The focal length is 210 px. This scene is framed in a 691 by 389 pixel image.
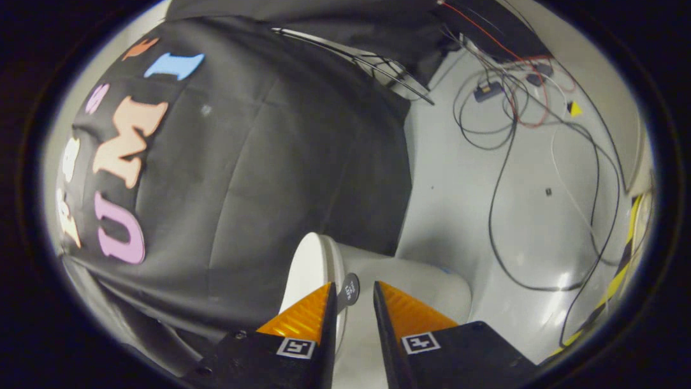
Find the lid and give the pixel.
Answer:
[312,266]

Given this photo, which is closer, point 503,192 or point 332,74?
point 503,192

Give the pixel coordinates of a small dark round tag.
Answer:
[349,289]

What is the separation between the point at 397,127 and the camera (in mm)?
734

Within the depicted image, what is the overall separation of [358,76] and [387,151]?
0.366 meters

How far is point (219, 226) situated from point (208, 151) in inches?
10.37

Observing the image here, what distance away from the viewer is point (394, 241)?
0.721 meters

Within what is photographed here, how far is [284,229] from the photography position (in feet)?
1.980

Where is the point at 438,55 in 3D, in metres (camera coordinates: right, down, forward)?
(0.429, -0.757, 0.670)

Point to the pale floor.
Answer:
[535,227]

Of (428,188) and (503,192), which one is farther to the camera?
(428,188)

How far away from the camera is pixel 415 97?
0.850 m

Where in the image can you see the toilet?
(427,285)

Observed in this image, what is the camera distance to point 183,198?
1.639 ft

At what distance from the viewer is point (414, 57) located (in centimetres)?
70.3

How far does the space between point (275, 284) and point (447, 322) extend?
674 mm

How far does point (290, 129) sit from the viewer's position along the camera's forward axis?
57.4 cm

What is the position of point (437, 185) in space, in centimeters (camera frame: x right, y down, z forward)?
(29.7, -3.4, 61.9)

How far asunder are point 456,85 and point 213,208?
1.014m

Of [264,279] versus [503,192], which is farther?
[264,279]

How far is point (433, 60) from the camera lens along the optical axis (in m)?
0.699
